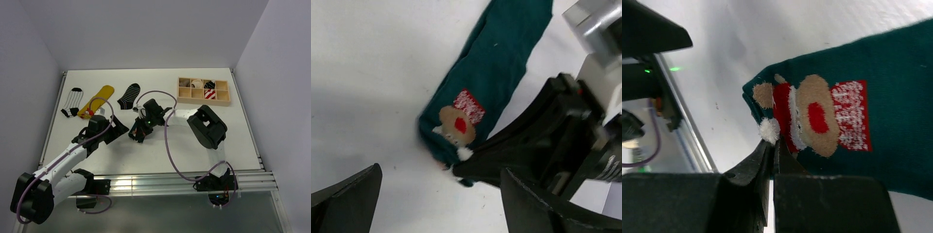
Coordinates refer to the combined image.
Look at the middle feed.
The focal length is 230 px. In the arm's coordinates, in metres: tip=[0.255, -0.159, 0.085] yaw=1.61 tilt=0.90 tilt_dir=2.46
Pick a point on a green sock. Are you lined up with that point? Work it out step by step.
Green sock: at (491, 65)
Going straight down, the gripper lands at: (388, 147)
Error right in the image ≈ 0.117 m
Error up in the image ≈ 0.075 m
Image right, in the arm's axes = (cos(yaw), sin(yaw)) = (cos(1.61), sin(1.61)) = (-0.039, 0.999)
Image up, in the arm's axes = (-sin(yaw), cos(yaw)) = (-0.999, -0.039)
Move = error right · image right + error up · image up = 0.117 · (-0.039, 0.999) + 0.075 · (-0.999, -0.039) = (-0.079, 0.114) m
New position = tip + move = (0.255, -0.159) + (-0.079, 0.114) = (0.176, -0.045) m
Distance to move = √((-0.079)² + 0.114²) = 0.139 m
Lined up (within 0.02 m)? 0.139 ≥ 0.02, so no
